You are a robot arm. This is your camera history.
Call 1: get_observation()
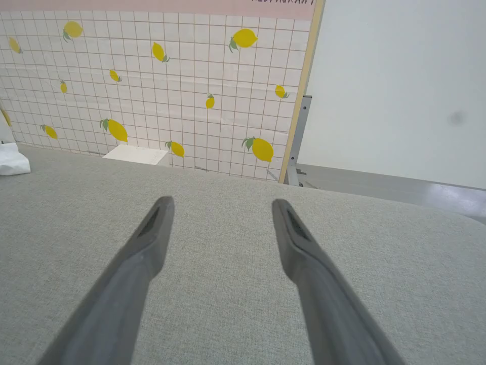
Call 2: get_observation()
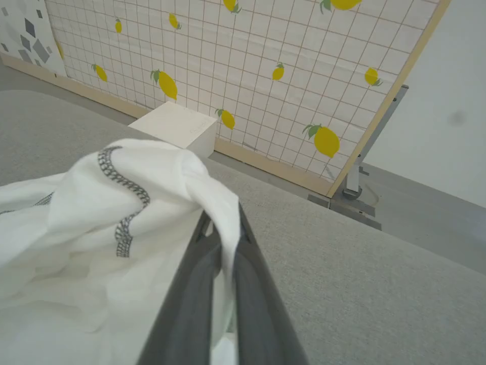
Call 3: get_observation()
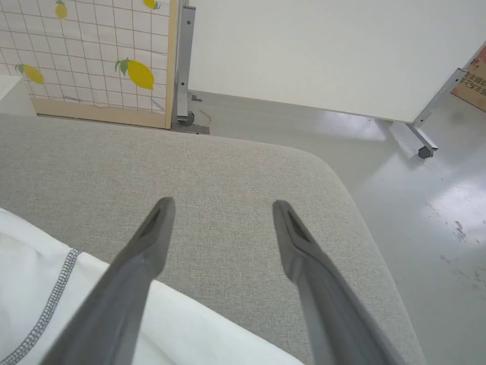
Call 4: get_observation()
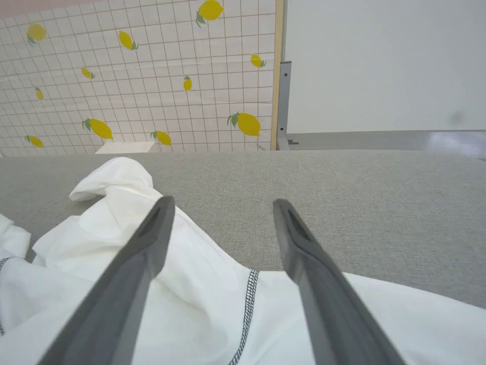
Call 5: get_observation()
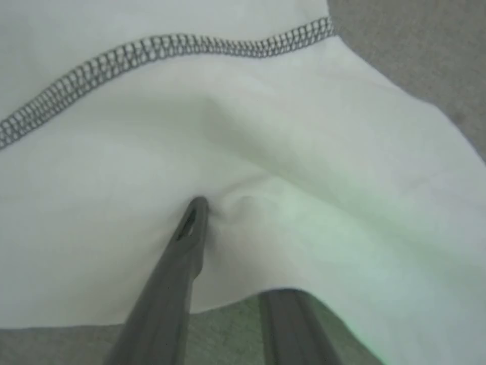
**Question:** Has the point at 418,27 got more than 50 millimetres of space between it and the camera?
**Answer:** Yep.

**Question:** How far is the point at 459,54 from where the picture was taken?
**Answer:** Roughly 105 millimetres.

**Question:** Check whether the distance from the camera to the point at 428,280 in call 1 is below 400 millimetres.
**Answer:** Yep.

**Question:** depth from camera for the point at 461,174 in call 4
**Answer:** Approximately 367 millimetres.

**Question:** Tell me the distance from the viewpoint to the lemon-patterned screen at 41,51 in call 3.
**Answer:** Roughly 644 millimetres.

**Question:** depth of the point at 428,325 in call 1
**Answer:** It's about 245 millimetres away.

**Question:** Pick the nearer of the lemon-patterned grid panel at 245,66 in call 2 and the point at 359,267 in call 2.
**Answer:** The point at 359,267 in call 2 is closer.

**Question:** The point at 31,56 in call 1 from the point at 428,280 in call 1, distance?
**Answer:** Best guess: 1280 millimetres.

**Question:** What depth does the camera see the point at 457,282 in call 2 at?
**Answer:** Approximately 316 millimetres.

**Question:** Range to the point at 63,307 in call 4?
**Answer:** 168 millimetres from the camera.

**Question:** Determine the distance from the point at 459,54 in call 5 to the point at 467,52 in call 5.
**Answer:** Somewhere around 4 millimetres.

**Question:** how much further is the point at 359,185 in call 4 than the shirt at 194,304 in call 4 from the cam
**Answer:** That's about 159 millimetres.

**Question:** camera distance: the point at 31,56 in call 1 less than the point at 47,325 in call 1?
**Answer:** Nope.

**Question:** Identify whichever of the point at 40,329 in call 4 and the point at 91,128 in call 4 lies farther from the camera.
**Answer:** The farther one is the point at 91,128 in call 4.

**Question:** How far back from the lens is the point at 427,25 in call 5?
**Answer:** Looks like 102 millimetres.

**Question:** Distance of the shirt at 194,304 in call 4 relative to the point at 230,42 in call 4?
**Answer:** roughly 774 millimetres

